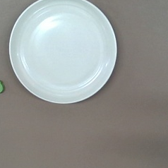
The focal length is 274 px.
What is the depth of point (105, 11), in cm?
50.8
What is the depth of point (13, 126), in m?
0.568
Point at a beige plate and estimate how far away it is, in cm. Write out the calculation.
Location: (63, 48)
Opposite edges: (9, 49), (116, 49)
Size in pixels = 116 - 9 = 107 px
Actual size ≈ 19.8 cm
Distance = focal length * actual size / size in pixels = 274 * 19.8 / 107 = 50.7 cm
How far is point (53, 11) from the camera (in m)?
0.503
